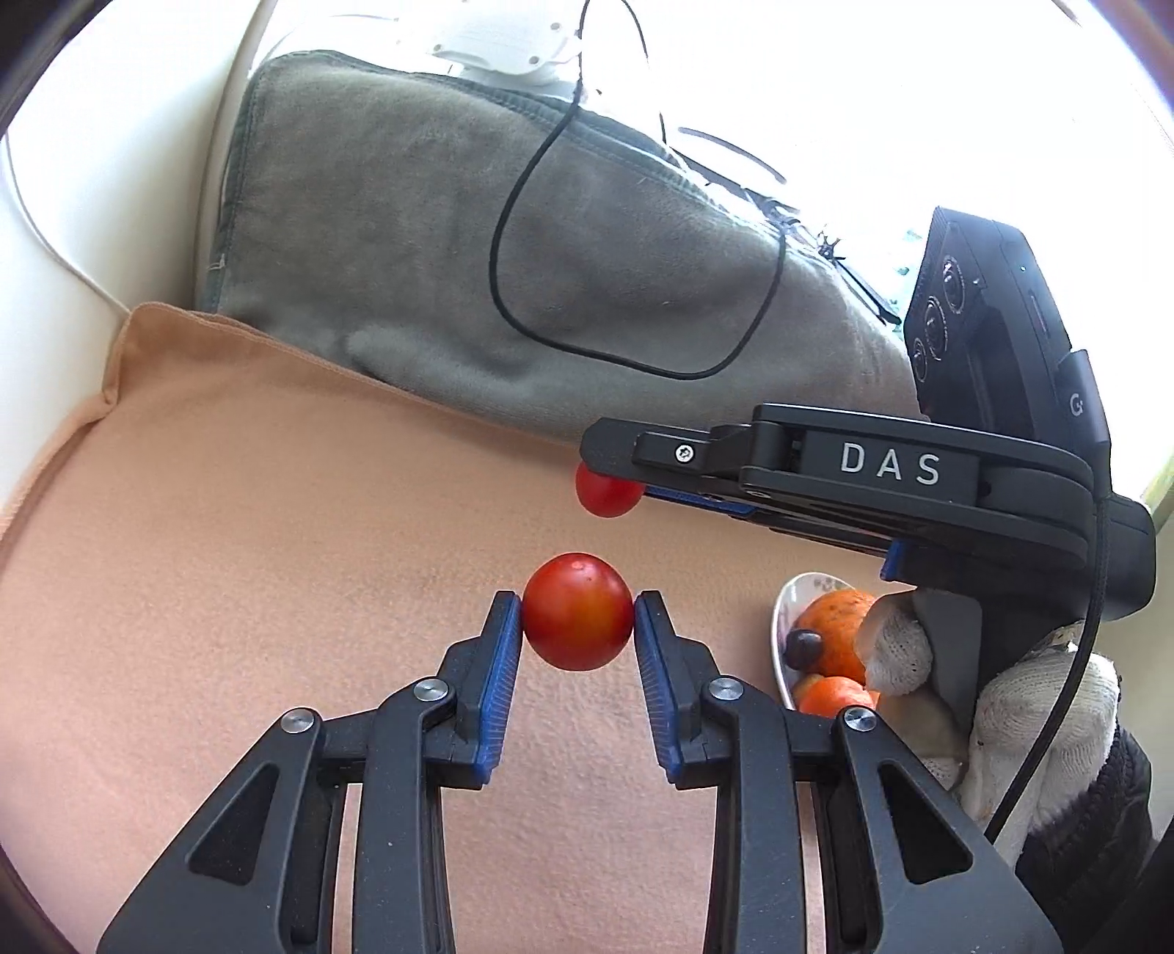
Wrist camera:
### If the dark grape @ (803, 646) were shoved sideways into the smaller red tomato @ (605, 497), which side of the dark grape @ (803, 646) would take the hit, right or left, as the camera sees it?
left

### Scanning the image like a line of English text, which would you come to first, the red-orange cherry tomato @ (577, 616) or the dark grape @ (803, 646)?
the red-orange cherry tomato

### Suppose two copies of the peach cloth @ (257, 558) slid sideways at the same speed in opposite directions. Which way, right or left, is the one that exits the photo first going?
left

